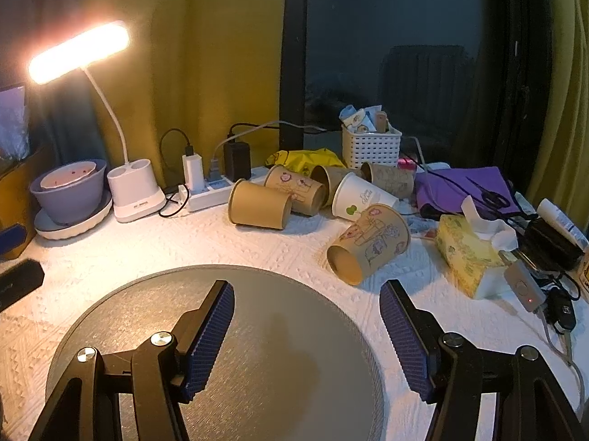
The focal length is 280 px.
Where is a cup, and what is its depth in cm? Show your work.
Position in the image: (379, 235)
Edges: (338, 277), (400, 215)
Span in the image = √((400 - 338)² + (277 - 215)²) = 88 px
Actual span ≈ 10.1 cm
Depth = focal length × actual span / span in the image = 280 × 10.1 / 88 = 32.1 cm
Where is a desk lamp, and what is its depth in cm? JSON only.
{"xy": [137, 195], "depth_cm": 44.4}
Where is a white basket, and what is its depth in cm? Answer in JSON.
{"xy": [374, 147], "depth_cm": 48.7}
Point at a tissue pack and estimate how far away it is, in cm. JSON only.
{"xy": [478, 268], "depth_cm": 26.2}
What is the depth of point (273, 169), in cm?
43.9
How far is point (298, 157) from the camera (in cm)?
49.7
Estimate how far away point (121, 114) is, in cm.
39.2
